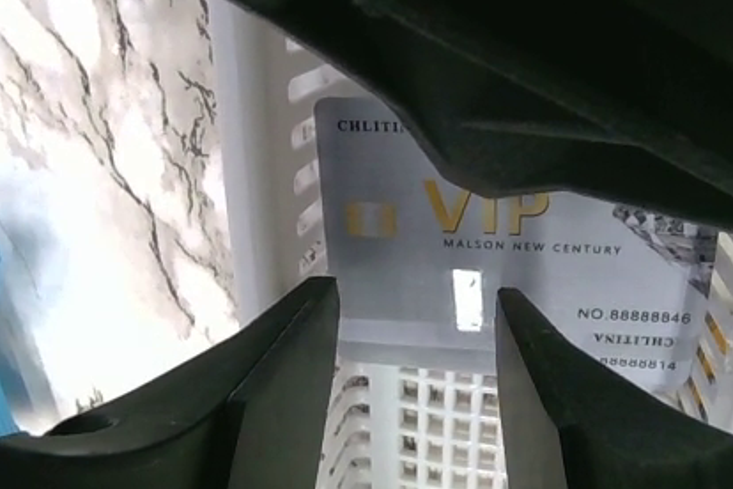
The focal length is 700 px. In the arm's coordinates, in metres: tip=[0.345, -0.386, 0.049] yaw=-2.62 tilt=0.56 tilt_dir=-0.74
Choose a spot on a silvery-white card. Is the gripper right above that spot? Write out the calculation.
Silvery-white card: pixel (560, 232)
Where the gripper would land: (421, 279)
Error right in the picture ≈ 0.031 m
Error up in the picture ≈ 0.012 m
Picture right, in the arm's axes = (cos(yaw), sin(yaw)) = (cos(-2.62), sin(-2.62)) = (-0.867, -0.498)
Picture up, in the arm's axes = (-sin(yaw), cos(yaw)) = (0.498, -0.867)
Move = error right × picture right + error up × picture up = 0.031 × (-0.867, -0.498) + 0.012 × (0.498, -0.867) = (-0.021, -0.026) m
Target = tip + move = (0.345, -0.386) + (-0.021, -0.026) = (0.324, -0.412) m
Distance to move = √((-0.021)² + (-0.026)²) = 0.033 m
Lined up (within 0.02 m)? 0.033 ≥ 0.02, so no
